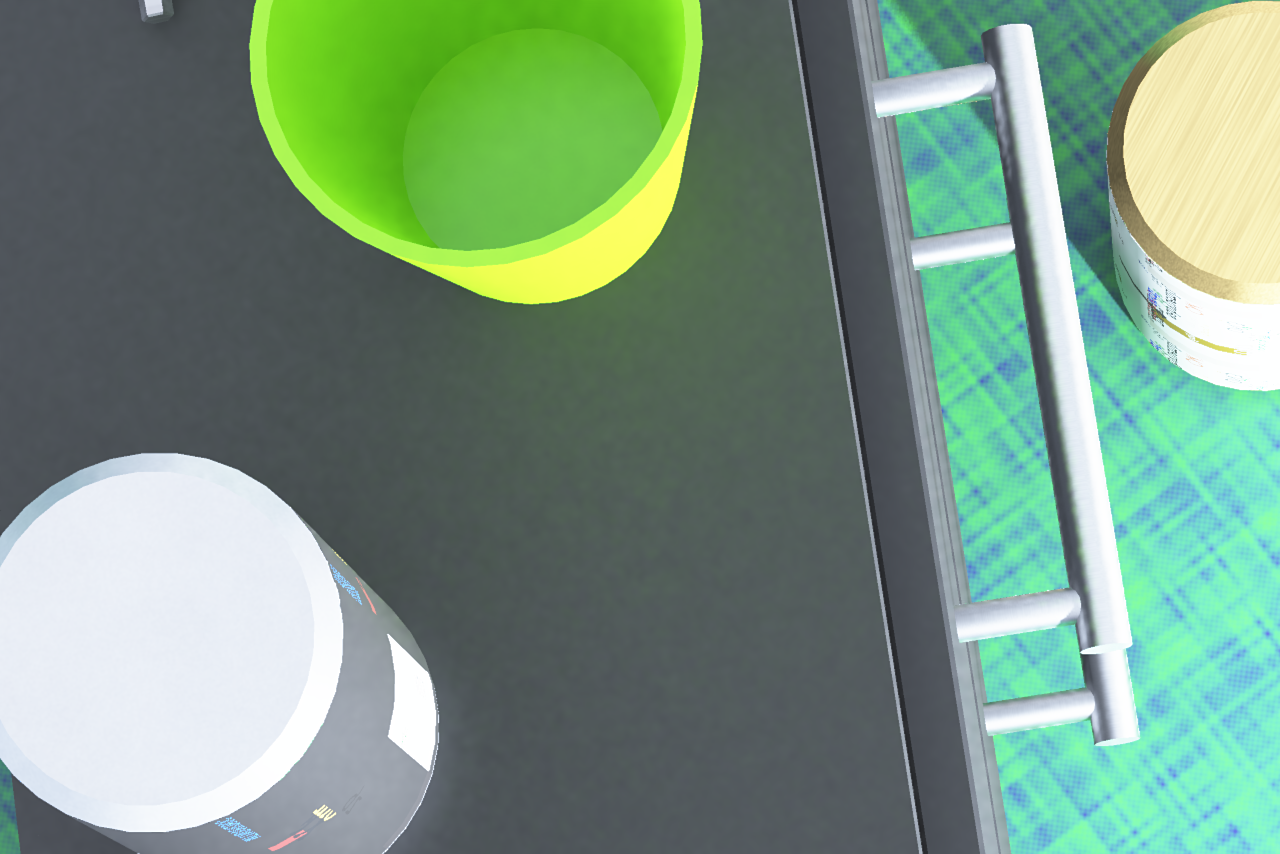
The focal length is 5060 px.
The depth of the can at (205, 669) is 86 centimeters.
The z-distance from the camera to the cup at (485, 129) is 100 centimeters.
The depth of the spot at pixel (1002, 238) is 122 centimeters.
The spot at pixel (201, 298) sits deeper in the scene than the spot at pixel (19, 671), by 14 centimeters.
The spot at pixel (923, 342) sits 119 centimeters from the camera.
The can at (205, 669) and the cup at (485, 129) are 17 centimeters apart.
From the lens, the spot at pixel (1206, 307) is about 121 centimeters away.
